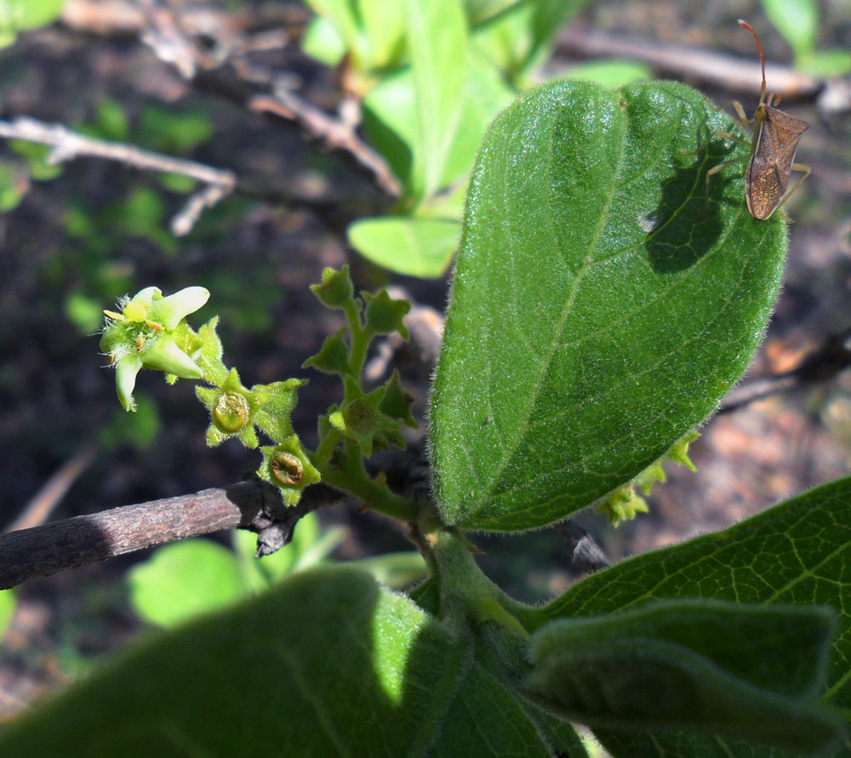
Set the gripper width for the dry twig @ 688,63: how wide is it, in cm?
Around 0.5 centimeters.

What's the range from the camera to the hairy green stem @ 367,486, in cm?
Around 9.6 centimeters.

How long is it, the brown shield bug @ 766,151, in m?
Around 0.019 meters.

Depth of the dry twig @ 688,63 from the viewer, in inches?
Around 7.1 inches.

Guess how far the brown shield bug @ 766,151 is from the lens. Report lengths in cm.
Around 11.0 centimeters.

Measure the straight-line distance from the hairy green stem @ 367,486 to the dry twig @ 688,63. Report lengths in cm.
Around 11.3 centimeters.

